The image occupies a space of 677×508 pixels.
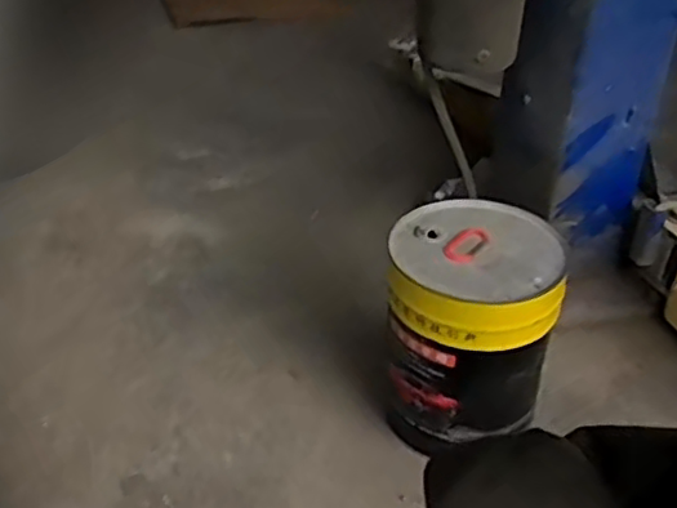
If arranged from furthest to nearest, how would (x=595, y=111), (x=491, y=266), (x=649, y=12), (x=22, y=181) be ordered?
(x=22, y=181) → (x=595, y=111) → (x=649, y=12) → (x=491, y=266)

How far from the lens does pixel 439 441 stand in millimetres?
1181

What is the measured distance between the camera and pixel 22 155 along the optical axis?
6.119ft

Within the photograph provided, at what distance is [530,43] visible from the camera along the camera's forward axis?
4.356 ft

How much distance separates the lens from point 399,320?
1121 millimetres

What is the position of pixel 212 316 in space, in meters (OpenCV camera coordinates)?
(-0.248, 0.123, 1.492)

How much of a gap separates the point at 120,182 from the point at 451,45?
975 millimetres

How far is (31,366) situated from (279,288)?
1.615 ft

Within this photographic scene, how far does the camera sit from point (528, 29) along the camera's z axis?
1315 millimetres

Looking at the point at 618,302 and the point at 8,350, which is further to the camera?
the point at 618,302

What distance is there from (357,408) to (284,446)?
0.474 feet

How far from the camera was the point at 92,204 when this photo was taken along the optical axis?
189.6 centimetres

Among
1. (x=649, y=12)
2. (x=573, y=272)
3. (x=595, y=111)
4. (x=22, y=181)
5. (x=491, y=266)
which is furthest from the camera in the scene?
(x=22, y=181)

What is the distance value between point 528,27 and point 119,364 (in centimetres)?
91.8

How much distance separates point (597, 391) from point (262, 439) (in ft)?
1.950

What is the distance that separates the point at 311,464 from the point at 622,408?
0.551 metres

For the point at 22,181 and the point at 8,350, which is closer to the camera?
the point at 8,350

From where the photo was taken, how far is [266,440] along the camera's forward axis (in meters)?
1.248

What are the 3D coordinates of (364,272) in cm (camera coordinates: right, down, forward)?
(5.4, 4.0, 161.1)

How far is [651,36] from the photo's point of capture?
4.079ft

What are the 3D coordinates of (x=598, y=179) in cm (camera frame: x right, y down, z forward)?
(47.5, -13.5, 139.2)

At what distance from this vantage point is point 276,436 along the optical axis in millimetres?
1253

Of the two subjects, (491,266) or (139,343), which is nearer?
(491,266)
